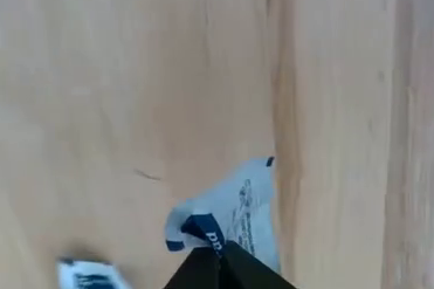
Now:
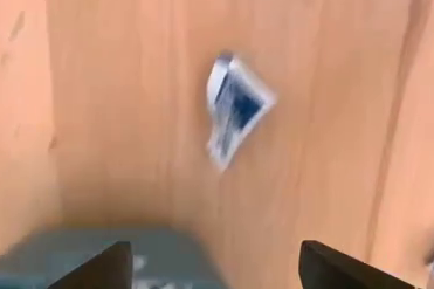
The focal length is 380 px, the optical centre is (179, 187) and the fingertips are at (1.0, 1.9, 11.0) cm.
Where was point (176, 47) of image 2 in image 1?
[15, 251]
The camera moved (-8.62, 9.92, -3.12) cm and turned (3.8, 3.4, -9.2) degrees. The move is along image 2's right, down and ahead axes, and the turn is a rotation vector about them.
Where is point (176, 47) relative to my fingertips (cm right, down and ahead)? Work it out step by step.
In image 1: (15, 251)
Lens distortion: small
With the camera's turn undone = (15, 251) rotated by (-3.8, -3.4, 9.2) degrees = (-25, 249)
Disparity in y = 249 - 47 = 202 px
Pixels from centre = 249 - 187 = 62 px
Depth = (focal length * move down - pixels from centre * move ahead) / disparity = (380 * 9.92 - 62 * (-3.12)) / 202 = (3769.6 - (-193.44)) / 202 = 3963.04 / 202 = 19.6 cm
Right of the camera = (x - centre x) * depth / focal length = (176 - 179) * 19.6 / 380 = -0.2 cm
Down from the camera = (y - centre y) * depth / focal length = (47 - 187) * 19.6 / 380 = -7.2 cm
From the fingertips = (right, down, depth) - fingertips = (-0.2, -7.2, 19.6) - (1.0, 1.9, 11.0) = (-1.2, -9.1, 8.6) cm
Would the fingertips close on that exact spot? no
